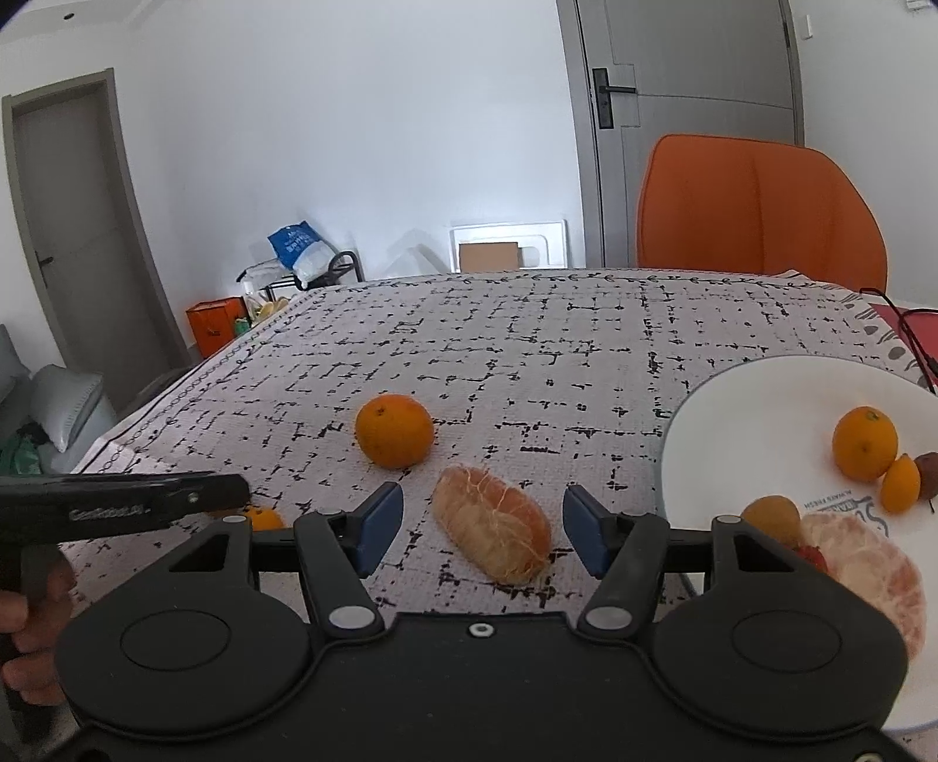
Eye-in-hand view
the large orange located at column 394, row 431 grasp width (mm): 43
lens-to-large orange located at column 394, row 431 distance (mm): 220
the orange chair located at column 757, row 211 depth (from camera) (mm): 583
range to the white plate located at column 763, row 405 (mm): 190
